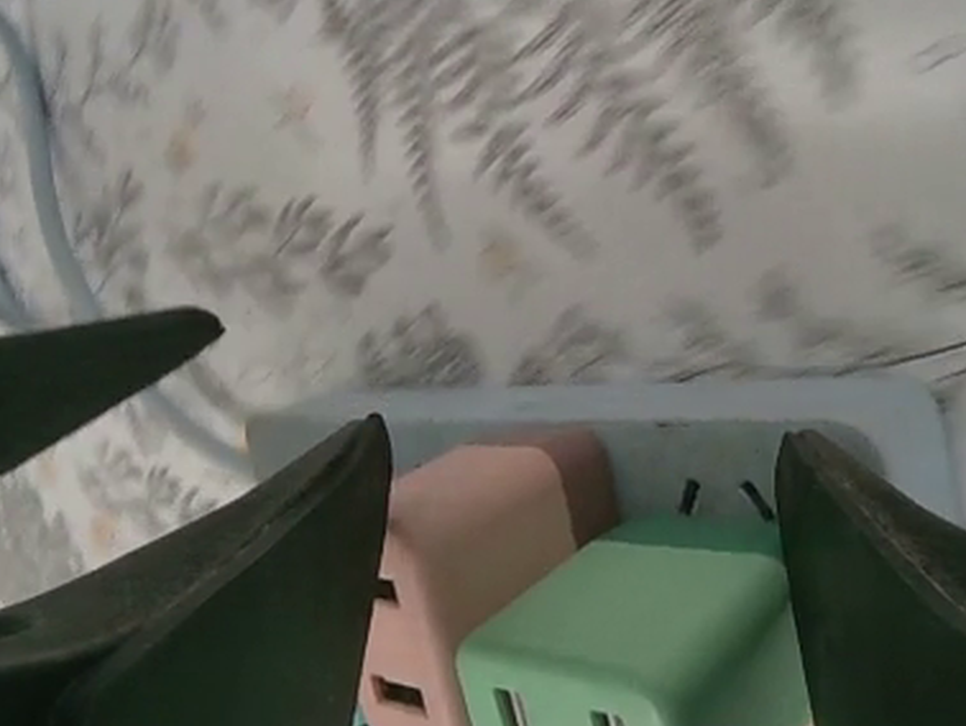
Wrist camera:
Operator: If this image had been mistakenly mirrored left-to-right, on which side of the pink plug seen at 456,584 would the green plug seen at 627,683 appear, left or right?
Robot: left
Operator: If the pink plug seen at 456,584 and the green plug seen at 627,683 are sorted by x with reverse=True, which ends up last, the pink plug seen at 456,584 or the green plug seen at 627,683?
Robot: the pink plug
